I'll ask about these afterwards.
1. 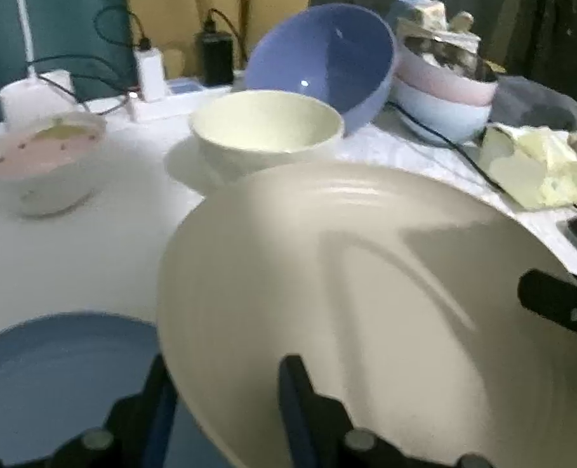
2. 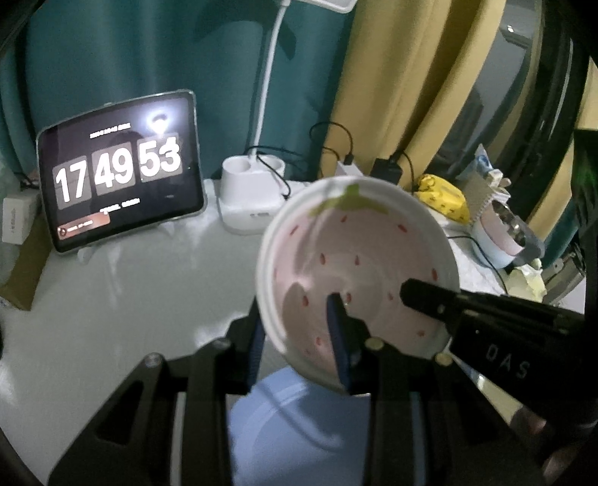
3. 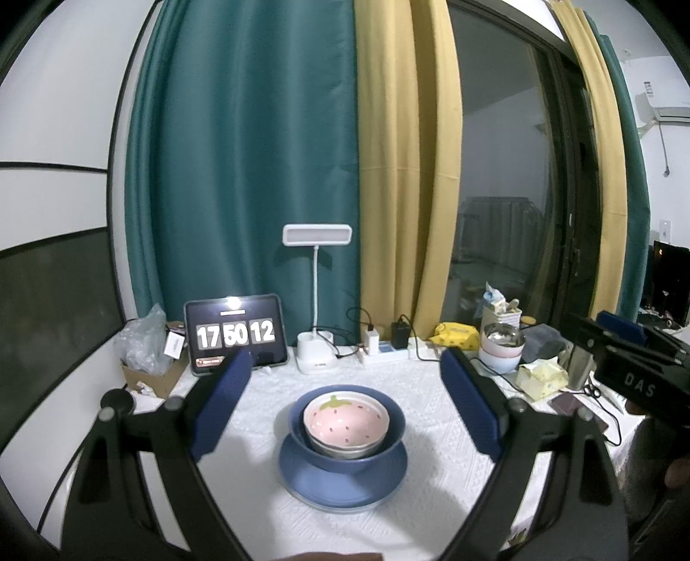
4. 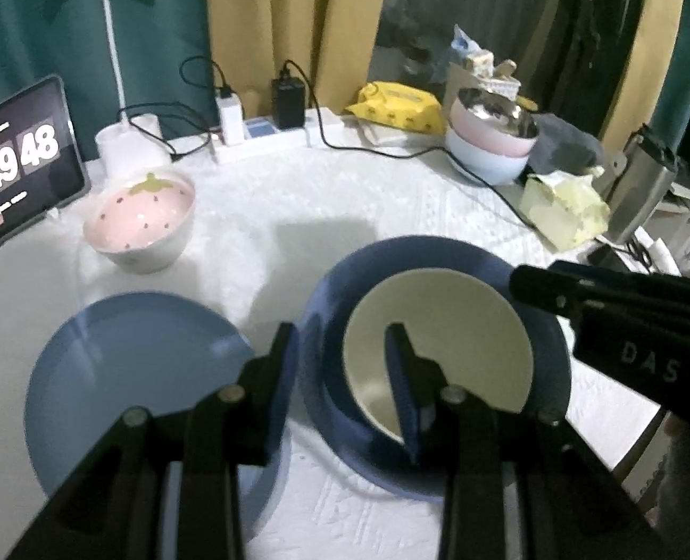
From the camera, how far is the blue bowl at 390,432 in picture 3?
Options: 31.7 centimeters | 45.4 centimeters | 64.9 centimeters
31.7 centimeters
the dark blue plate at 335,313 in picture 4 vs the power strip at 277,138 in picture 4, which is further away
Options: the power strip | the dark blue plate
the power strip
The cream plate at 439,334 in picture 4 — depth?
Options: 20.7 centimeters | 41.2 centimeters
20.7 centimeters
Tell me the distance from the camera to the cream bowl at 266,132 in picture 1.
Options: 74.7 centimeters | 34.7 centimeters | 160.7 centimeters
34.7 centimeters
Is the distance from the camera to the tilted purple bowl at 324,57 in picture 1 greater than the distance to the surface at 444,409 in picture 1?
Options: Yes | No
Yes
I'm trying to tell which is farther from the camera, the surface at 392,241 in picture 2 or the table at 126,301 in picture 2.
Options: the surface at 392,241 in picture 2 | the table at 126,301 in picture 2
the table at 126,301 in picture 2
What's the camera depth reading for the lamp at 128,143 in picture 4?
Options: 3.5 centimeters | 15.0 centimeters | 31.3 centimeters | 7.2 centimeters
31.3 centimeters
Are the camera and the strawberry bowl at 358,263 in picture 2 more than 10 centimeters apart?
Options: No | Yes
Yes
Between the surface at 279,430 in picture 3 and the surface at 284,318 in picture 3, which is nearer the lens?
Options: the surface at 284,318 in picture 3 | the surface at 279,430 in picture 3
the surface at 279,430 in picture 3
